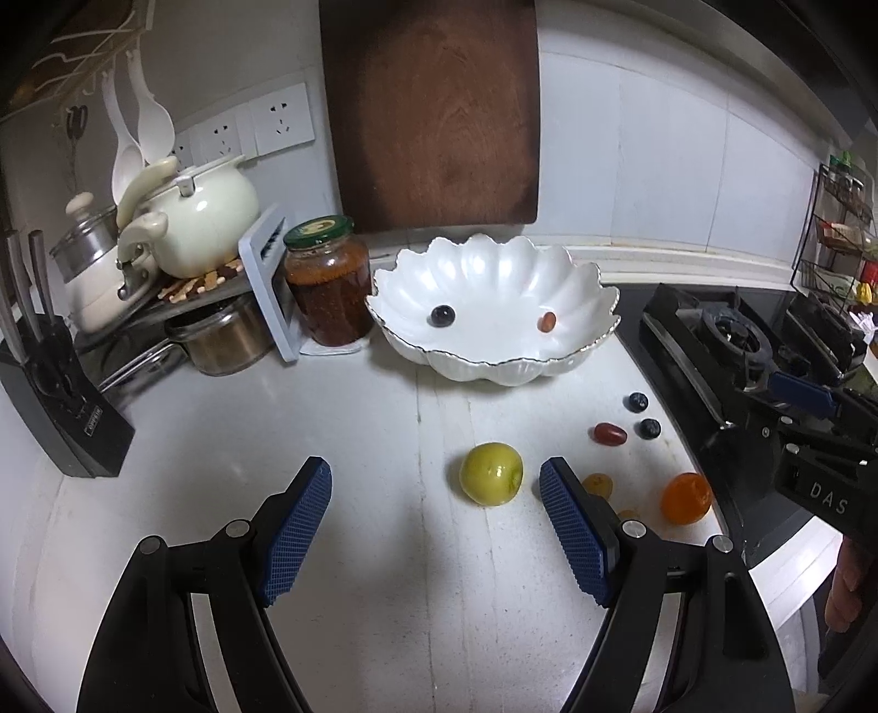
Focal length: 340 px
From the camera, which is not to the right of the other, the jar at column 328, row 279 or the green apple at column 490, row 473? Answer: The jar
With focus locked on the green apple at column 490, row 473, does the jar at column 328, row 279 sit behind the focus or in front of the focus? Answer: Behind the focus
Viewed from the camera, which direction does the jar at column 328, row 279 move if it trades places with the green apple at column 490, row 473: right or left? Answer: Right
Holding which one near the lens would still let the robot see more of the scene, the jar at column 328, row 279 or the green apple at column 490, row 473? Answer: The green apple
If this were one lens of a stereo pair, which would show the smaller disparity between left and right images: the jar at column 328, row 279 or the green apple at column 490, row 473? Answer: The jar
